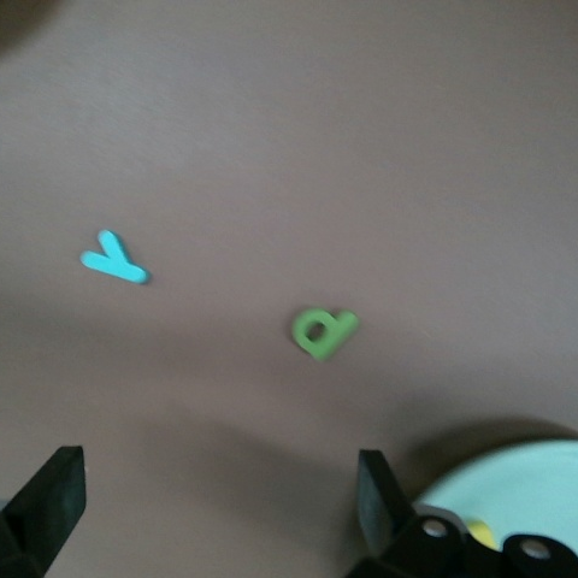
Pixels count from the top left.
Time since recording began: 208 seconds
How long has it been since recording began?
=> 208 seconds
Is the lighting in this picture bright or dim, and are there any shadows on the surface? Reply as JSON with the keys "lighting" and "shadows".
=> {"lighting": "dim", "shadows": true}
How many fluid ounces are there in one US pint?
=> There are 16 US fluid ounces in one US pint.
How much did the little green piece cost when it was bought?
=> The photo can't tell me what it cost.
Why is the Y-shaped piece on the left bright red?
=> It isn't red; the Y-shaped piece on the left is light blue.
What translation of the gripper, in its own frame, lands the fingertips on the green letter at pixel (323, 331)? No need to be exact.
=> right by 2 inches, up by 1 inch, forward by 4 inches
